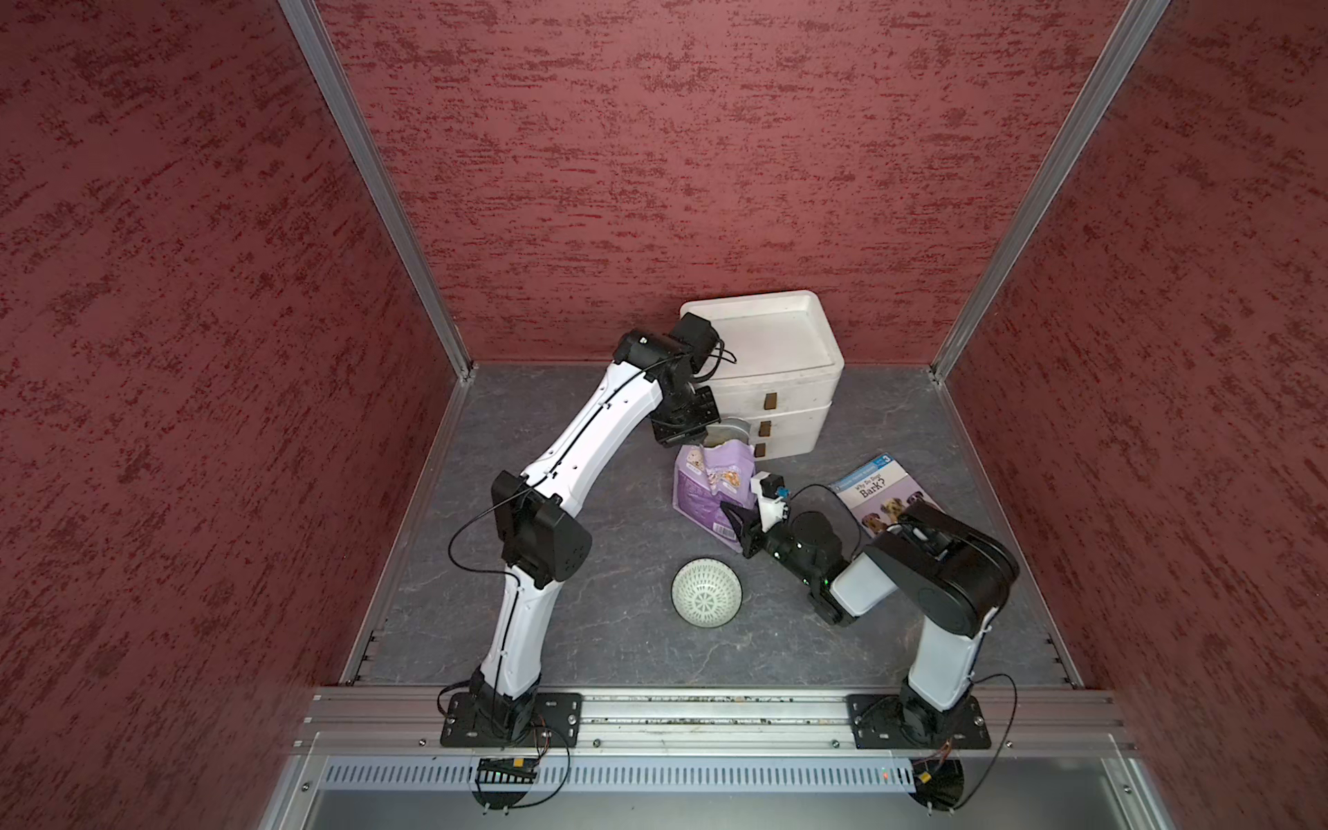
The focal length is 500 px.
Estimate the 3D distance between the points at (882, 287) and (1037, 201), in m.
0.298
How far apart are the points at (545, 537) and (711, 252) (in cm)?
71.2
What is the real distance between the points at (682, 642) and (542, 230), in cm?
80.4
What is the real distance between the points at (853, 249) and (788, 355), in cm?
29.4
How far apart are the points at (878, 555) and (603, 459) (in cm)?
32.1
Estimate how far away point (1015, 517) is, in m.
1.008
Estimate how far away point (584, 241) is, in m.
1.008
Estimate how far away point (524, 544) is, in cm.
56.1
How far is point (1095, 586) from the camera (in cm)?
81.0
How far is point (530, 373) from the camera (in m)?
1.218
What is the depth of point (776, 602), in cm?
87.3
